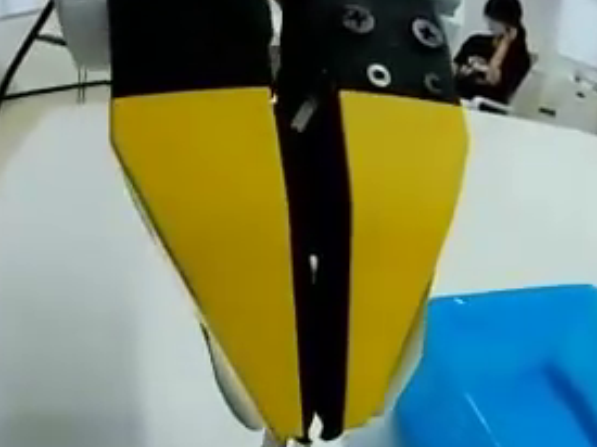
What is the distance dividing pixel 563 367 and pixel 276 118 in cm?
22.2

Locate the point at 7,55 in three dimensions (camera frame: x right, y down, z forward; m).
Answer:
(-2.708, -1.766, 3.577)

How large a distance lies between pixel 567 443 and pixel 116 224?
30.6 cm

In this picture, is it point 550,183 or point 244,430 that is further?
point 550,183

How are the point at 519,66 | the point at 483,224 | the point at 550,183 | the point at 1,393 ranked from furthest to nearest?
1. the point at 519,66
2. the point at 550,183
3. the point at 483,224
4. the point at 1,393

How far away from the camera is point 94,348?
0.653 feet

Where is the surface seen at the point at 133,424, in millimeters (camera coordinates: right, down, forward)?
(-67, 79, 164)

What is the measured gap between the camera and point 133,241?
0.944 feet

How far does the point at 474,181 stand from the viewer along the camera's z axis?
1.492ft

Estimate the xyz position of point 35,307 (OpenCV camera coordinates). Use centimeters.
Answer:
(-14.5, 4.0, 22.1)

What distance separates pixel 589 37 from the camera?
4.014 m

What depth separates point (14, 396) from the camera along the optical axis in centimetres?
16.6

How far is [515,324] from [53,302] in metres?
0.237

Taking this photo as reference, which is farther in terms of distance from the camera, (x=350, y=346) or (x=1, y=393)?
(x=1, y=393)

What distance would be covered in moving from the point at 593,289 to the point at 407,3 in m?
0.191

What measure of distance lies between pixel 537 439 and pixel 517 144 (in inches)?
21.98

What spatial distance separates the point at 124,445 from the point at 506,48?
240.6 centimetres

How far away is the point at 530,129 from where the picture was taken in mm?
764

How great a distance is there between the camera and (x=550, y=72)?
3409mm

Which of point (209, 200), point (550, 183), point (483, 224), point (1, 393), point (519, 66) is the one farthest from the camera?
point (519, 66)

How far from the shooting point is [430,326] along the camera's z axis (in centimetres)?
16.9

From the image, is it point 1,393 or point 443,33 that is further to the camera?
point 1,393

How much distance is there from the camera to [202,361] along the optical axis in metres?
0.201
